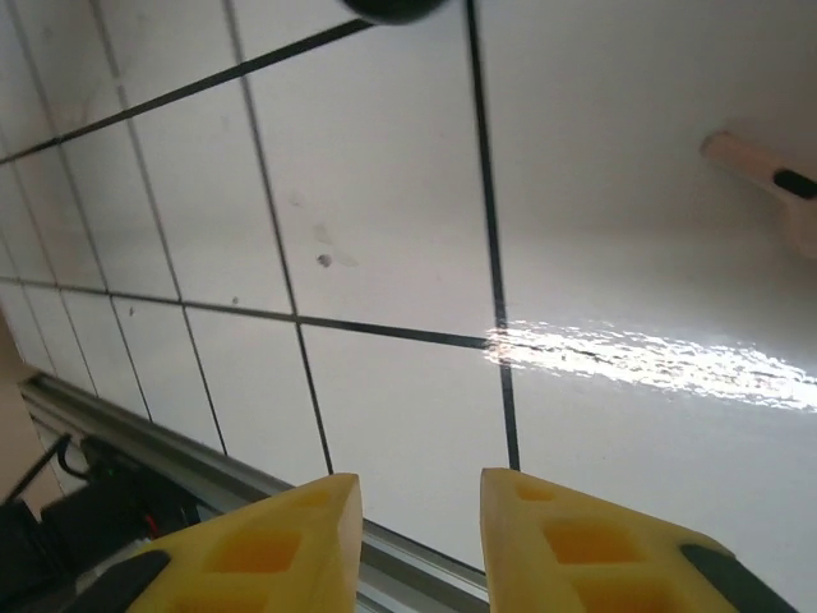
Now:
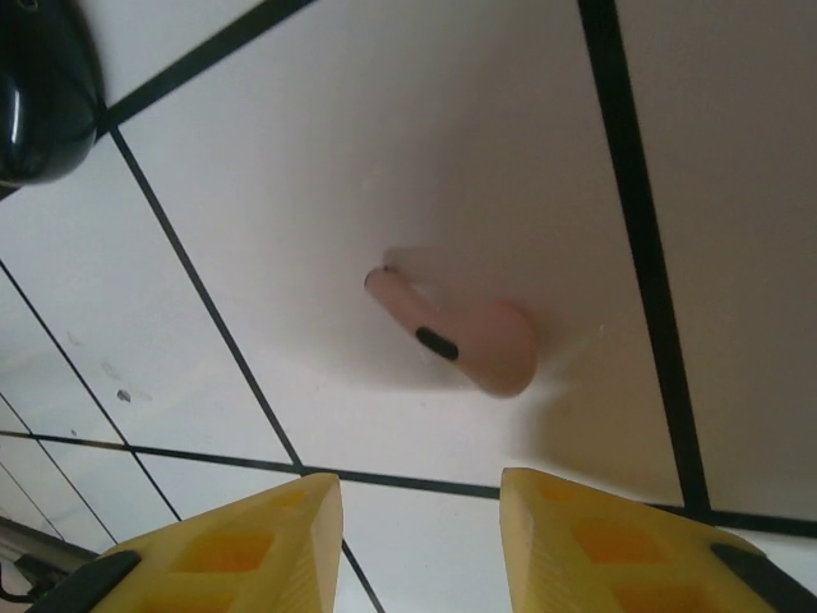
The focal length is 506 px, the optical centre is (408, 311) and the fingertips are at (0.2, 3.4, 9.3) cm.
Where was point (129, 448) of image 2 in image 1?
[295, 319]
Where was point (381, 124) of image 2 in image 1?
out of view
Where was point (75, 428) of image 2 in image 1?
[240, 295]
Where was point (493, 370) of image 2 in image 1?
out of view
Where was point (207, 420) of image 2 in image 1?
[413, 290]
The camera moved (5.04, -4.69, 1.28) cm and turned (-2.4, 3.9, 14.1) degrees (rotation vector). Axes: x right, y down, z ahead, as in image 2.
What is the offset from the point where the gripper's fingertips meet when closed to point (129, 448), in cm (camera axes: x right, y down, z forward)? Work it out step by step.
Same point in image 1: (295, 319)
Lens distortion: small
Corrected for the turn = (295, 319) rotated by (2.4, -3.9, -14.1) degrees = (262, 330)
Parallax in x = 262 - 129 = 133 px
Pixels from centre = 262 - 408 = -146 px
Depth = (focal length * move right - pixels from centre * move ahead) / parallax = (506 * 5.04 - (-146) * 1.28) / 133 = (2550.24 - (-186.88)) / 133 = 2737.12 / 133 = 20.6 cm
Right of the camera = (x - centre x) * depth / focal length = (129 - 408) * 20.6 / 506 = -11.4 cm
Down from the camera = (y - centre y) * depth / focal length = (448 - 311) * 20.6 / 506 = 5.6 cm
From the fingertips = (right, down, depth) - fingertips = (-11.4, 5.6, 20.6) - (0.2, 3.4, 9.3) = (-11.6, 2.2, 11.3) cm
Between the fingers? no
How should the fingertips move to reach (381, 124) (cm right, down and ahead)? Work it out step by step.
Same point in image 1: out of view, so can't triangulate
Estimated depth: about 7.9 cm
Right of the camera = (x - centre x) * depth / focal length = (381 - 408) * 7.9 / 506 = -0.4 cm
Down from the camera = (y - centre y) * depth / focal length = (124 - 311) * 7.9 / 506 = -2.9 cm
From the fingertips = (right, down, depth) - fingertips = (-0.4, -2.9, 7.9) - (0.2, 3.4, 9.3) = (-0.6, -6.3, -1.4) cm
Between the fingers? no
